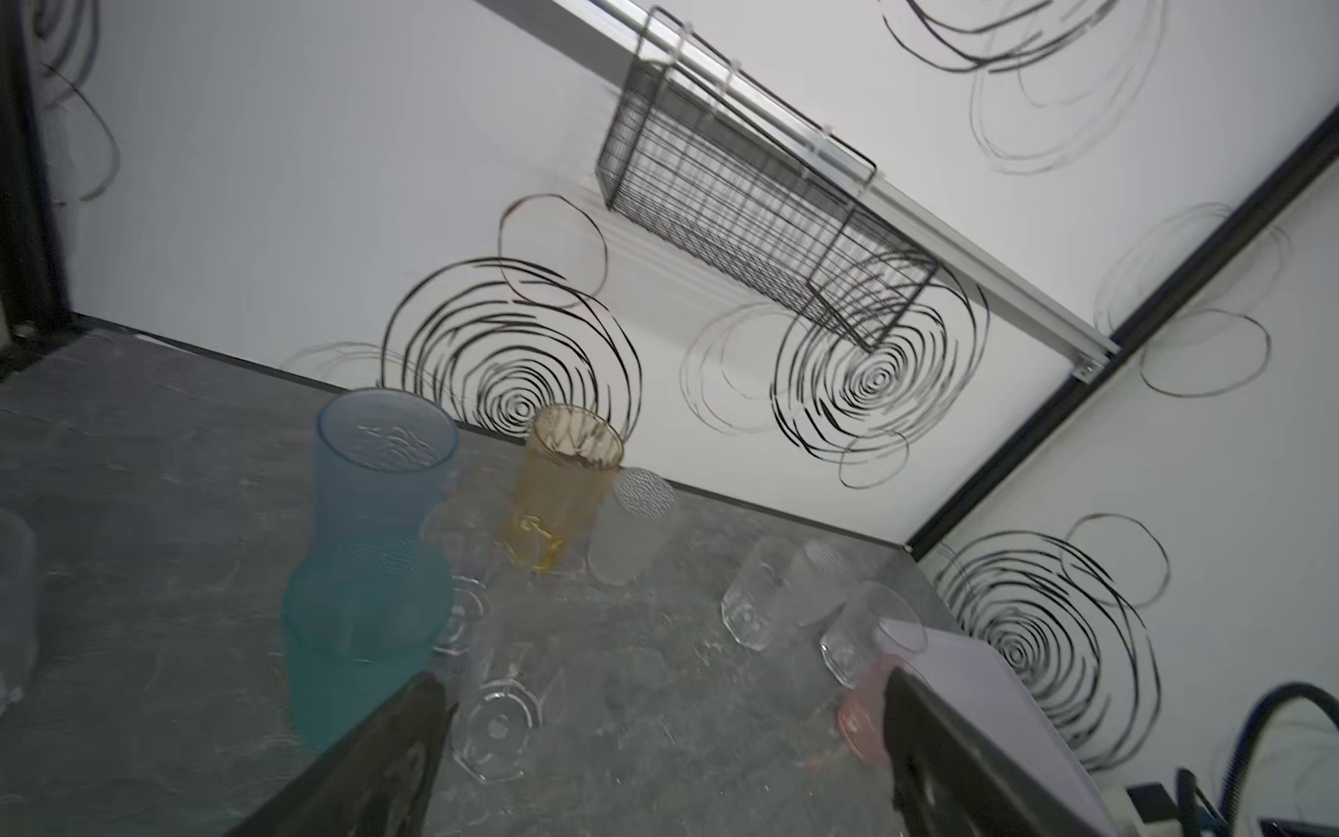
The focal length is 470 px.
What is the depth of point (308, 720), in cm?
26.6
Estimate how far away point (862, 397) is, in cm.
70.4
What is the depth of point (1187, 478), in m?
0.61
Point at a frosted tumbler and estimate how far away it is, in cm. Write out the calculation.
Location: (616, 550)
Edge pixels: (605, 582), (659, 476)
Span in the image = sqrt((659 - 605)^2 + (582 - 476)^2) = 119 px
Physical span ≈ 11.6 cm
Depth = focal length * physical span / span in the image = 470 * 11.6 / 119 = 45.8 cm
